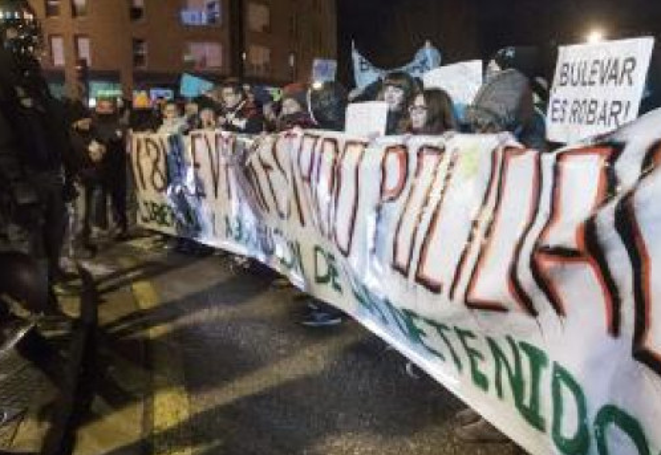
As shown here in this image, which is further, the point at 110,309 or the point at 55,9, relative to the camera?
the point at 55,9

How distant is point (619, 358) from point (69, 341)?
387 cm

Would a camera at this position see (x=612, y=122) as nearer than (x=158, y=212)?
Yes

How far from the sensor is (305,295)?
5.86 m

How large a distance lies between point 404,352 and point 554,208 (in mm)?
1531

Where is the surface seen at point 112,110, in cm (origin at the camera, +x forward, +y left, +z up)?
(957, 303, 163)

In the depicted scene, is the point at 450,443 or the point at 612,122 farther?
the point at 612,122

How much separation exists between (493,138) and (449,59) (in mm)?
44524

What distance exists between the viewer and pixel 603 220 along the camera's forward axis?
207 centimetres

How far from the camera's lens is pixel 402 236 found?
3.47m

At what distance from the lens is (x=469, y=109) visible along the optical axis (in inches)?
168

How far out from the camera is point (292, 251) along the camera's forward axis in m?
5.26

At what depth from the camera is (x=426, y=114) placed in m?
5.21

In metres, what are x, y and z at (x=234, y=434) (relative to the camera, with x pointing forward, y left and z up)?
(3.39, 0.49, -1.07)

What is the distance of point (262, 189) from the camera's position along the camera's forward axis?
5782 mm

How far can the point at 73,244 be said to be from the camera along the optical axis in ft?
25.5

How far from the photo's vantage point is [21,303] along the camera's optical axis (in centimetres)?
331

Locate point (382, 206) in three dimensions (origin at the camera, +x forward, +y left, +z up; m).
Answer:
(3.74, -0.31, 0.12)

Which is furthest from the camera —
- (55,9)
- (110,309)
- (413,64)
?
(55,9)

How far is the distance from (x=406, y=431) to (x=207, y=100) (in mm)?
9050

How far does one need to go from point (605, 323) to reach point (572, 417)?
1.34 feet

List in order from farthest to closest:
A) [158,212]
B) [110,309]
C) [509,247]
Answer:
[158,212]
[110,309]
[509,247]

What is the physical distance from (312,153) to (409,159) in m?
1.31
